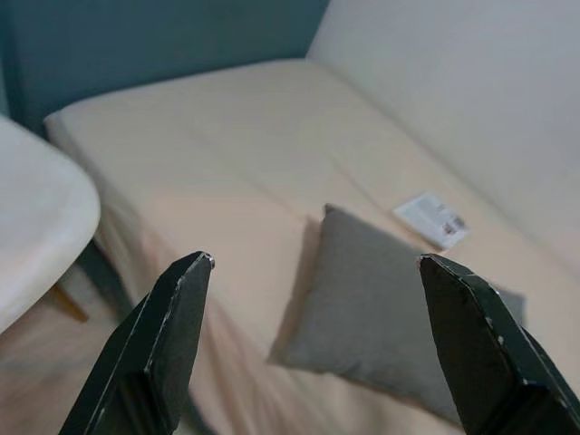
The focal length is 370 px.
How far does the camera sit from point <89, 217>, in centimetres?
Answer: 53 cm
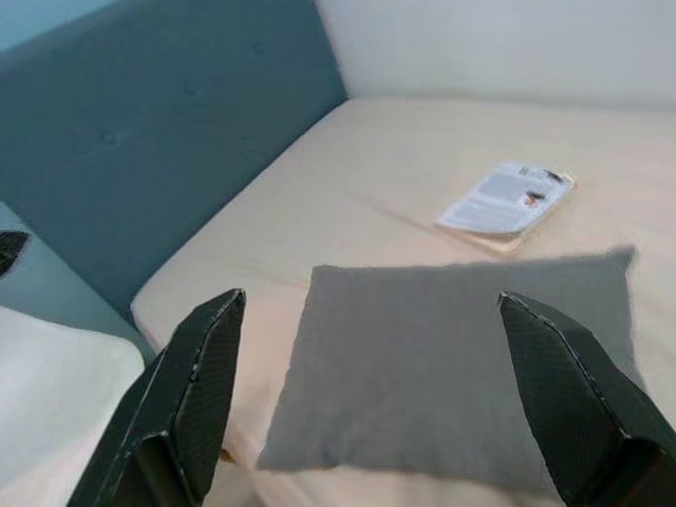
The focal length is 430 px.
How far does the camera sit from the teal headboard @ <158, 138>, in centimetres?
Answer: 91 cm
